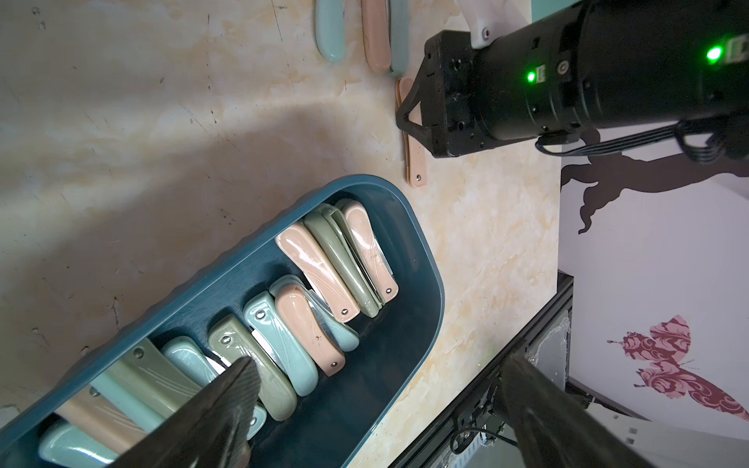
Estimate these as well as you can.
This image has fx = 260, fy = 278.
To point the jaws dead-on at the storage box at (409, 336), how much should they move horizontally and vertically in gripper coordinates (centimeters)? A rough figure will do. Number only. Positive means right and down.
[3, 10]
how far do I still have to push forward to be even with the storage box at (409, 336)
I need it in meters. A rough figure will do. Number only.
0.11
